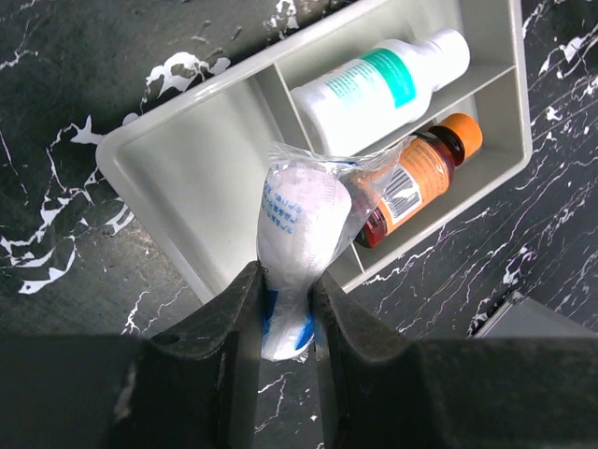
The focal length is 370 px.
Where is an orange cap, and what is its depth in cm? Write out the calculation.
Position in the image: (460, 123)
Endpoints: (450, 115), (478, 148)
Size in the image = √((478 - 450)² + (148 - 115)²) = 43 px
True size ≈ 2.7 cm
Depth = focal length · true size / size in the image = 370 · 2.7 / 43 = 23.2 cm
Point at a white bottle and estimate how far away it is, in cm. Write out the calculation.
Position in the image: (380, 91)
Endpoints: (368, 53), (405, 123)
Size in the image = √((405 - 368)² + (123 - 53)²) = 79 px
True size ≈ 3.9 cm
Depth = focal length · true size / size in the image = 370 · 3.9 / 79 = 18.3 cm
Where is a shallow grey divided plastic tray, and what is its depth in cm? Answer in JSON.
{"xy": [188, 166], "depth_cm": 19.5}
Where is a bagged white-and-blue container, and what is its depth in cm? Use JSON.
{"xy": [320, 198], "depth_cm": 11.3}
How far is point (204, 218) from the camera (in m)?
0.209
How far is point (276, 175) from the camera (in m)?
0.120
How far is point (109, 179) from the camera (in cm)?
15.1
